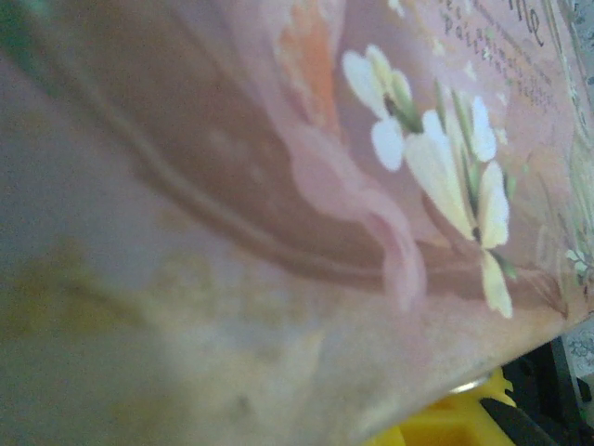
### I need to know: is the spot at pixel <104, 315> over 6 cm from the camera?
No

